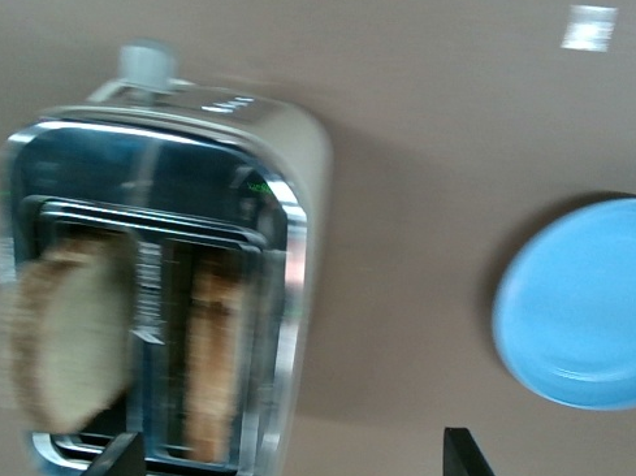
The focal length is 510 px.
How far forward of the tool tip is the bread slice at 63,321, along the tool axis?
6.7 centimetres.

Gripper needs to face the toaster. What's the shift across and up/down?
Left 5.7 centimetres, up 9.4 centimetres.

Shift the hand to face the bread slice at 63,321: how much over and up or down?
Left 11.2 centimetres, up 2.3 centimetres.

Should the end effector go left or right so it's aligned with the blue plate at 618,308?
Right.

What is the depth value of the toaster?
22.7 centimetres.

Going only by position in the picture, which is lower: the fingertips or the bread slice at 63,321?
The fingertips.

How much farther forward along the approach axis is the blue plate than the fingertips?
27.0 centimetres.

